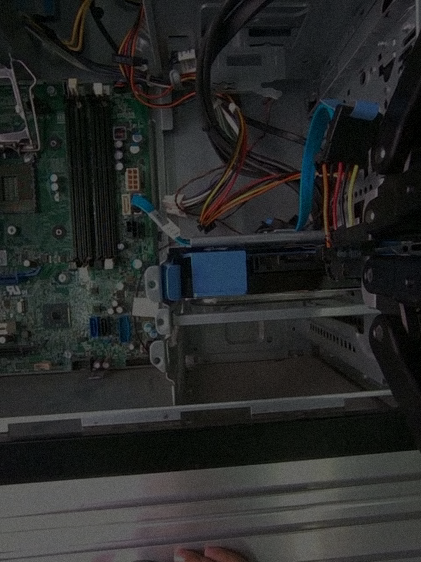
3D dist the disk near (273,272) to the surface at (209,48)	15.3 centimetres
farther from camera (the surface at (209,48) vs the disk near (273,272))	The surface at (209,48)
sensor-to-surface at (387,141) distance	10.0 centimetres
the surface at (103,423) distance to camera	15.6 centimetres
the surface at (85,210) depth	29.3 centimetres
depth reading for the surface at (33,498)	32.4 centimetres
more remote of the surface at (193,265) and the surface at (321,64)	The surface at (321,64)
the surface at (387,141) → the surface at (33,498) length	39.6 centimetres
